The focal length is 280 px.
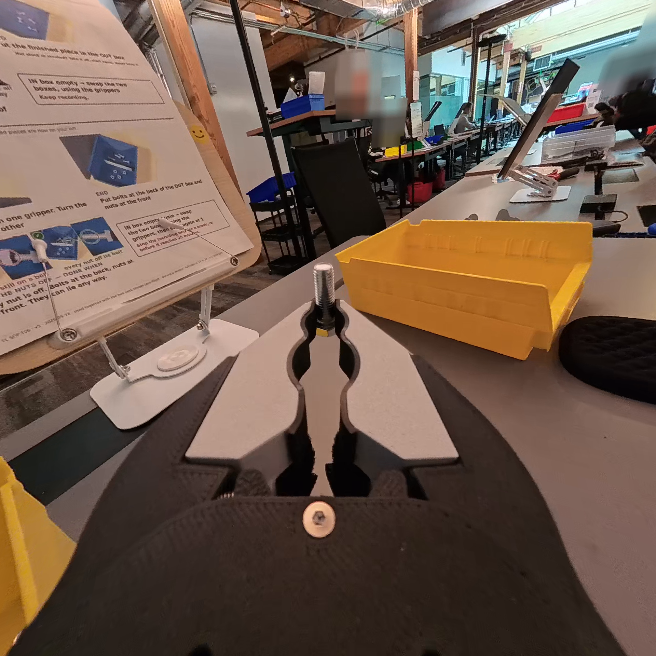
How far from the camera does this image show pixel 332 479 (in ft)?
0.79

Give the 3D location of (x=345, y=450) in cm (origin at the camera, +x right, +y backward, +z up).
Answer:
(0.5, -7.8, -3.5)

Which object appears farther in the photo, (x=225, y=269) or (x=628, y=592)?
(x=225, y=269)

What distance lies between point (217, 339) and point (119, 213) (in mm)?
231

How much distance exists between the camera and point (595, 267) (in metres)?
0.47

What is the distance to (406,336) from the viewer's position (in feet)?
1.30

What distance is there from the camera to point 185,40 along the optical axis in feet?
7.32

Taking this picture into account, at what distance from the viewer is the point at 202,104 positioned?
7.923 feet

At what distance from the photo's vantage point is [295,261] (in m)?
2.77

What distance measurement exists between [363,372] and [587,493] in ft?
0.78

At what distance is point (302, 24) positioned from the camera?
181.35 inches

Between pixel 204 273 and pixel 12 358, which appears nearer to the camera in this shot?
pixel 12 358

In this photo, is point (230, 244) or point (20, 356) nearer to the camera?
point (20, 356)

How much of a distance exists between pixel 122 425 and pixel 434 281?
422mm

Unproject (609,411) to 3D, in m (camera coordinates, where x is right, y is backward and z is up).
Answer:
(0.256, -0.251, -0.076)

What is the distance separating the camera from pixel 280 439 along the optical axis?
0.07 m

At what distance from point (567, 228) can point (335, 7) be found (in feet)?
18.55

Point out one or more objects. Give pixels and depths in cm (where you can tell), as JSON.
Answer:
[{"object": "yellow bin", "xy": [461, 284], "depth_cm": 31.3}, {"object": "white stand", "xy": [150, 386], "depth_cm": 39.5}, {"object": "silver bolt", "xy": [324, 284], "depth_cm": 12.9}, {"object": "grey table", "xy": [532, 461]}]
